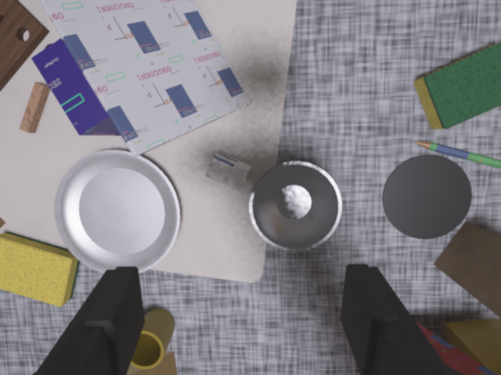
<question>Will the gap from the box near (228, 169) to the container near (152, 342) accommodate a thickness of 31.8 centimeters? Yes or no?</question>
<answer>no</answer>
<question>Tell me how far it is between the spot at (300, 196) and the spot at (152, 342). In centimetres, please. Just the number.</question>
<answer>27.0</answer>
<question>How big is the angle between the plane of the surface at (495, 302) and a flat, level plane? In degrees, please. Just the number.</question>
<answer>90</answer>
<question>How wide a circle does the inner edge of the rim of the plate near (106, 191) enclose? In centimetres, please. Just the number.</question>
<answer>15.2</answer>
